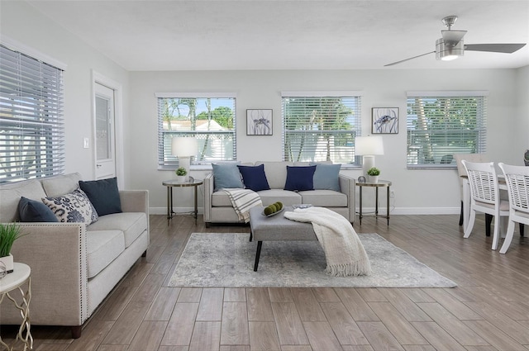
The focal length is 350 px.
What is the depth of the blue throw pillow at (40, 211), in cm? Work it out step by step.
Edge pixels: (18, 218), (57, 218)
Physical span ≈ 25.3 cm
Apparent span = 57 - 18 = 39 px
Depth = focal length · physical span / apparent span = 350 · 25.3 / 39 = 227.1 cm
